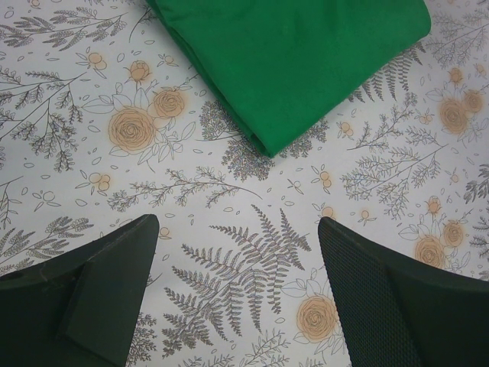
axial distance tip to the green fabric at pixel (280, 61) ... 18.3cm
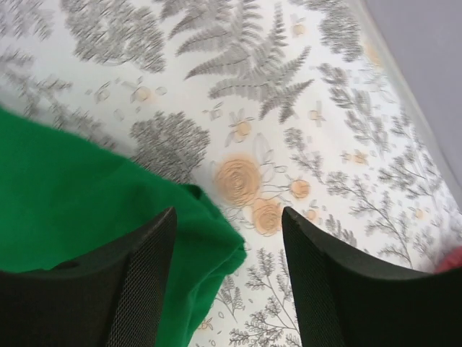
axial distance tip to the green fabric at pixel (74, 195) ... 1.2cm
